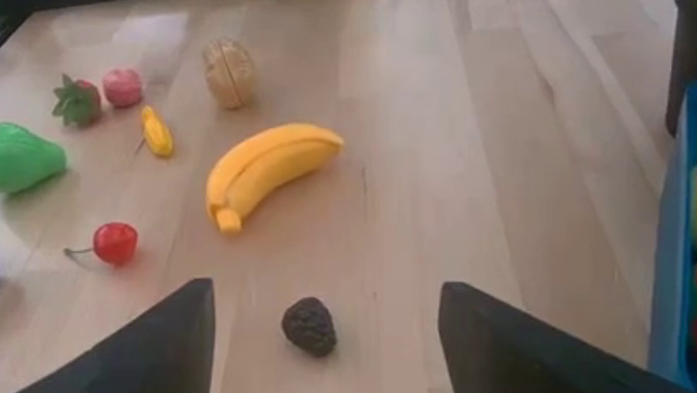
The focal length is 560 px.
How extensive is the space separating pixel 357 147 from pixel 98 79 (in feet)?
0.890

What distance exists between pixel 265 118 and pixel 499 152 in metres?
0.167

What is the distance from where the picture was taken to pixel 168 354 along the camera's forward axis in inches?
2.75

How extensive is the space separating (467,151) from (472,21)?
0.580 ft

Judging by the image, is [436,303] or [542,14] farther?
[542,14]

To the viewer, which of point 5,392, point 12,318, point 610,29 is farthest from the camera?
point 610,29

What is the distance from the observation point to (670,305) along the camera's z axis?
8.08 inches

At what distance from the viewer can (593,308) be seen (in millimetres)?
274

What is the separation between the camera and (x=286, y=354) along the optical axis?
26.2cm

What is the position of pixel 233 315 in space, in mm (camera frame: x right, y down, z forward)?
(-60, 62, 282)

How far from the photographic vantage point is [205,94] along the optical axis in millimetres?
449

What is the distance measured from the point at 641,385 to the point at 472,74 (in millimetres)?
383

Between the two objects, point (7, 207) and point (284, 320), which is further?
point (7, 207)

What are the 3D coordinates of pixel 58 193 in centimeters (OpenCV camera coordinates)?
(-20.4, -0.2, 36.8)

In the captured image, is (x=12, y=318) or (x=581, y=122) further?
(x=581, y=122)

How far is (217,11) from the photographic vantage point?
0.576 metres

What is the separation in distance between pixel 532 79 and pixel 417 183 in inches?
5.34

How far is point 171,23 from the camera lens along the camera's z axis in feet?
1.862

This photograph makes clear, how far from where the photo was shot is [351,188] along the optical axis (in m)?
0.350

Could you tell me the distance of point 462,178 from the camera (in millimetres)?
349

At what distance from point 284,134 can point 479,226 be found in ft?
0.411

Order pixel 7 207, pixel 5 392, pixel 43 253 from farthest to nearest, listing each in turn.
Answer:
pixel 7 207 > pixel 43 253 > pixel 5 392

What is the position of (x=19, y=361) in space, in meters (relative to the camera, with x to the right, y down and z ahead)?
(-0.172, 0.086, 0.265)
